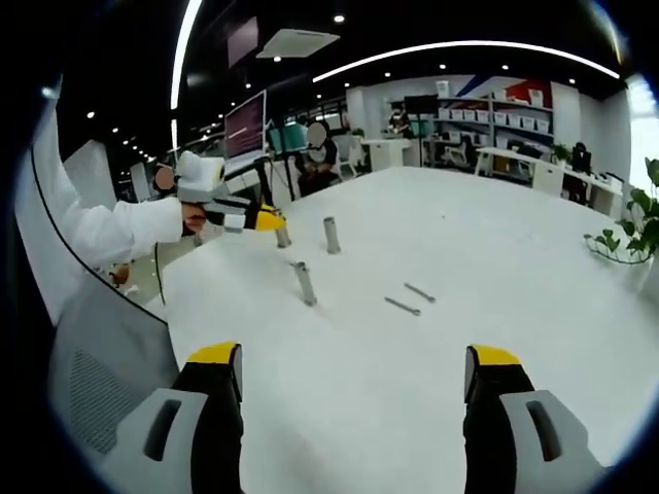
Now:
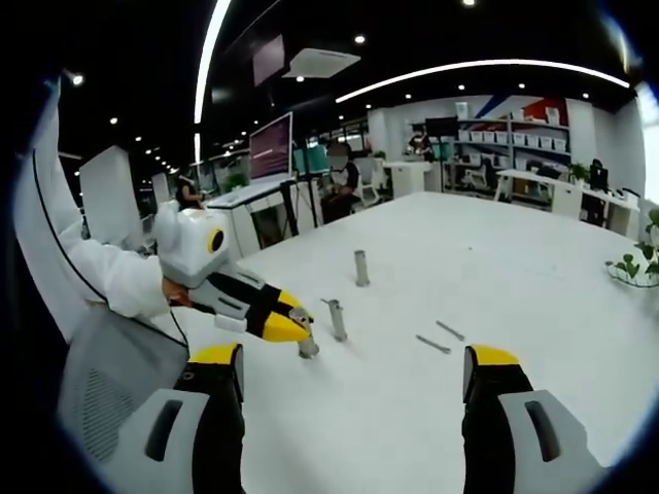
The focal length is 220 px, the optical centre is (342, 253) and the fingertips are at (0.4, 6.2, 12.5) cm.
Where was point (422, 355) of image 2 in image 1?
[391, 317]
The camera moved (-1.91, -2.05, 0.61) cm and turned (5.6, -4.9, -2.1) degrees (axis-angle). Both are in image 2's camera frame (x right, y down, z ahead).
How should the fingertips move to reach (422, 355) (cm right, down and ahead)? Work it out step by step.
Match in image 1: (391, 317)
Lens distortion: too large to triangulate
Estimated depth ≈ 23.3 cm
Right of the camera ≈ 9.7 cm
Down from the camera ≈ 12.4 cm
From the fingertips = (right, down, depth) − fingertips = (9.7, 12.4, 23.3) − (0.4, 6.2, 12.5) = (9.3, 6.2, 10.8) cm
Is that point where the fingertips would close? no
